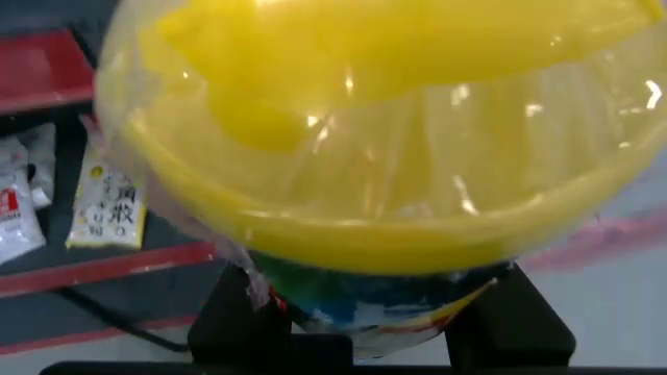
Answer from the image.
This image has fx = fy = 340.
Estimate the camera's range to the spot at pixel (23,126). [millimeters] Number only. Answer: 693
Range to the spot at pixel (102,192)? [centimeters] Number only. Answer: 63.8
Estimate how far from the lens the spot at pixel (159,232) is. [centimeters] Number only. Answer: 61.8
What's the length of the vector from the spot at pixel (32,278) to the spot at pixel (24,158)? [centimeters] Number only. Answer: 22.2
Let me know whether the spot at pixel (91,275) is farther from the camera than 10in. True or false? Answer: True.
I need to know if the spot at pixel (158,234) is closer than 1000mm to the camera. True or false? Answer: True.
